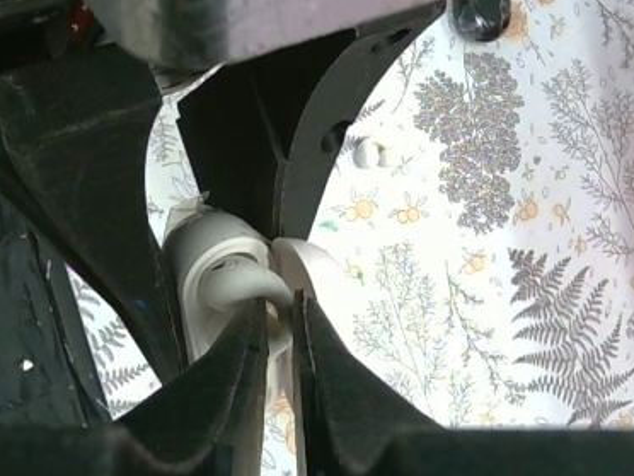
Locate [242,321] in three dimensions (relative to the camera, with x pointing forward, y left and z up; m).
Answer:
(0.134, 0.015, -0.017)

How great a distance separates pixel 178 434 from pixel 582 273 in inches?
19.16

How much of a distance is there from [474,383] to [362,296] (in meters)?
0.107

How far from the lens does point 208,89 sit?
16.2 centimetres

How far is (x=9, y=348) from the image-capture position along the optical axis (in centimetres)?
39.2

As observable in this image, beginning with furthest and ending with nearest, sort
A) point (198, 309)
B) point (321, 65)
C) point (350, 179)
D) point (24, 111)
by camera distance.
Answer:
point (350, 179) → point (198, 309) → point (321, 65) → point (24, 111)

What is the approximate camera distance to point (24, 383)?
1.294 ft

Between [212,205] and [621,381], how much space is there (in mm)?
444

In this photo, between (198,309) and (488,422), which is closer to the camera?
(198,309)

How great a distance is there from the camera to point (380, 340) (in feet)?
1.519

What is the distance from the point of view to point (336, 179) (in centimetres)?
45.4

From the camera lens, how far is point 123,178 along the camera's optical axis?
0.113m

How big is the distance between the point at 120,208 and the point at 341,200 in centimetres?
33.7

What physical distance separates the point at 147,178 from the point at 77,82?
0.338m

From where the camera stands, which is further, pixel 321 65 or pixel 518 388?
pixel 518 388

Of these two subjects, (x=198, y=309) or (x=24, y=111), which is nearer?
(x=24, y=111)

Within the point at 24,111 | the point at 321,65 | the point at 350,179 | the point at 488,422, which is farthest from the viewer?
the point at 488,422

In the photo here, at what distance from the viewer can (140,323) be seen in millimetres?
155

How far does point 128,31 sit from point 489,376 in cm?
47.4

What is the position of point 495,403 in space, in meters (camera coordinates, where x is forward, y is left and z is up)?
(0.489, -0.128, -0.119)

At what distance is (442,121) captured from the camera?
479 millimetres

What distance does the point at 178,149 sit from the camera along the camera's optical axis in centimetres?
42.2

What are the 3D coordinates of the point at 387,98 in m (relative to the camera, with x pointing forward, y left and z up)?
(0.466, -0.049, 0.097)
